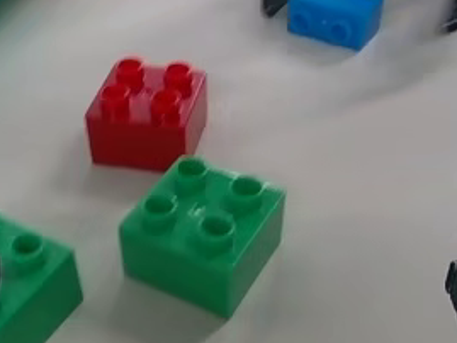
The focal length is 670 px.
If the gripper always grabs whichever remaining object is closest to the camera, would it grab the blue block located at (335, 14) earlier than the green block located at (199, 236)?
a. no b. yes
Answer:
a
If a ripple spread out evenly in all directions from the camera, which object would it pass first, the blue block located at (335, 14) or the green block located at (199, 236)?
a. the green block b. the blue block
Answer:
a
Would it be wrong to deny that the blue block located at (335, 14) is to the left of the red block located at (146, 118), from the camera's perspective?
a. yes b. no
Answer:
b
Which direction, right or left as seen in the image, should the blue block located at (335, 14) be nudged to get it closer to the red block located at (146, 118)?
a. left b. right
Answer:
a
